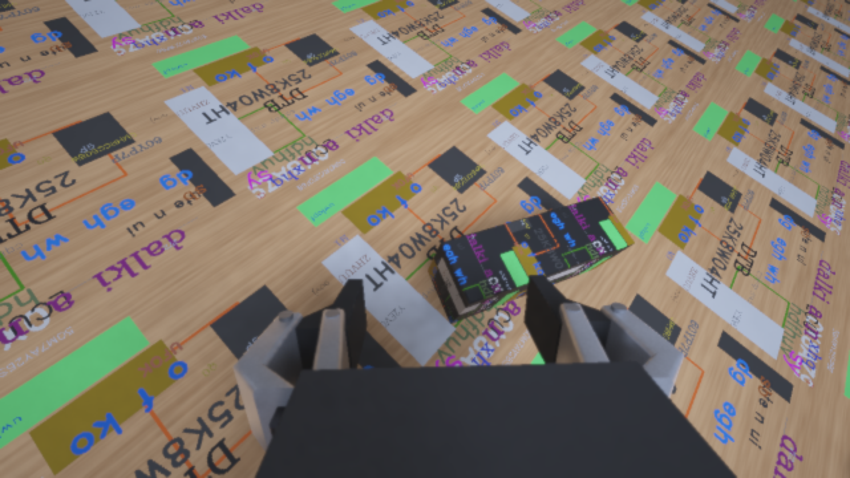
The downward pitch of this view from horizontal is 60 deg.
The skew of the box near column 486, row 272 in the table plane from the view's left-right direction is 22 deg.
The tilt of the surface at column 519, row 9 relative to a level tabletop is 0 deg.
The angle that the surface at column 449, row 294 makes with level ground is 90 deg.
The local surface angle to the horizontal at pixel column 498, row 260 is 0 deg.
